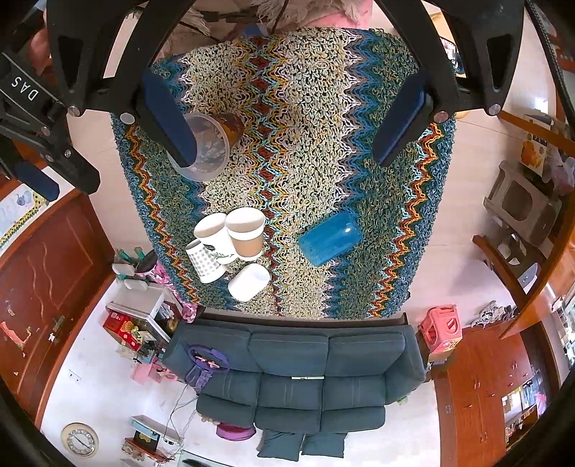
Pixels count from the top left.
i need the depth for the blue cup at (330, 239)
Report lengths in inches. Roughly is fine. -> Close to 14 inches.
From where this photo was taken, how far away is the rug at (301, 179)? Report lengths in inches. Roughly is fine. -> Approximately 14 inches.
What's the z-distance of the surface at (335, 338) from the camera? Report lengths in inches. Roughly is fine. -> The depth is 54 inches.
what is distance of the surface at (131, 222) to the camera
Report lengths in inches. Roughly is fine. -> Its depth is about 53 inches.
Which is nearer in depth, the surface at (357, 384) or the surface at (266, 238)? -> The surface at (266, 238) is nearer the lens.
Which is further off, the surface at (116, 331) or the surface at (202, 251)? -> The surface at (116, 331) is further.
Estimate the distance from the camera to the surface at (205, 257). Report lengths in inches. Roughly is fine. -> Its depth is about 17 inches.
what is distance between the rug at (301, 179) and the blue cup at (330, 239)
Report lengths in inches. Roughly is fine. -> About 4 inches.
